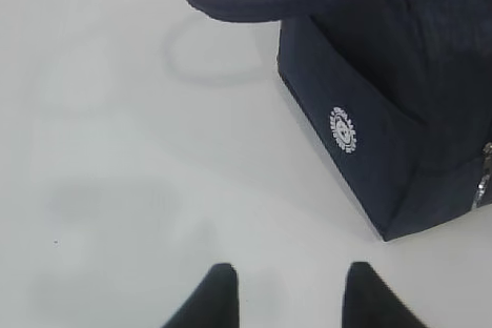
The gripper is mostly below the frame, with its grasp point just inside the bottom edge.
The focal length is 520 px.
<question>If I want the fingers aimed exactly at the lunch bag located at x=428, y=39, how do I shift them without going forward (cm)? No need to be exact.</question>
<answer>right: 7 cm; up: 4 cm</answer>
<question>how much further does the gripper need to advance to be level with the small white round logo located at x=344, y=130
I need it in cm. No need to be exact.</question>
<answer>27 cm</answer>
<question>Which way is the small white round logo located at x=344, y=130 from the gripper, left or right?</question>
<answer>right</answer>
<question>Is the gripper going to be short of the lunch bag located at x=428, y=39 even after moving 20 cm in the direction it points? Yes or no?</question>
<answer>no</answer>
